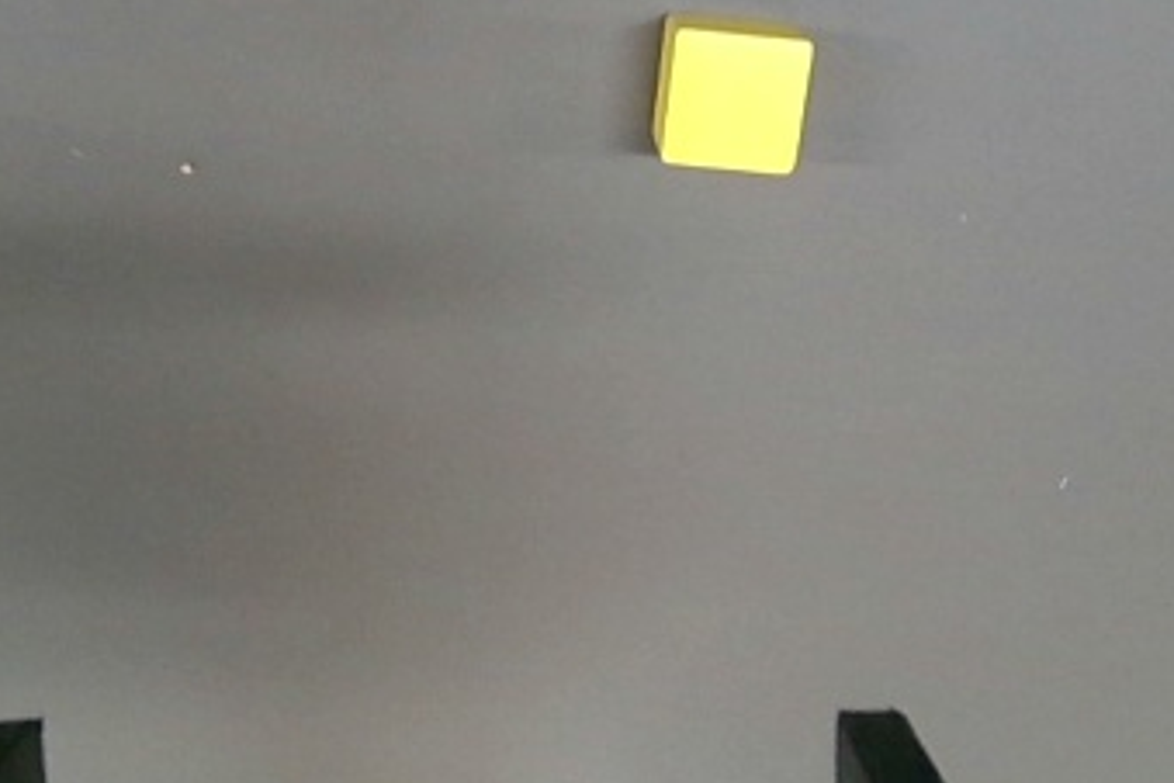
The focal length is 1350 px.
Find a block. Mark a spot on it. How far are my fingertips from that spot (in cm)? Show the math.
Where the fingertips would meet: at (443, 739), depth ≈ 16.4 cm
Block: at (732, 95), depth ≈ 48.5 cm
Forward = object depth - fingertip depth = 48.5 - 16.4 = 32.1 cm
Right of the fingertips ≈ 8.3 cm
Down from the fingertips ≈ -11.6 cm
Straight-line distance = sqrt(forward^2 + right^2 + down^2) = sqrt(32.1^2 + 8.3^2 + (-11.6)^2) = 35.1 cm
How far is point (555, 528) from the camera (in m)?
0.588
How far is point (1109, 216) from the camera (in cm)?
53.9
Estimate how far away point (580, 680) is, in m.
0.611
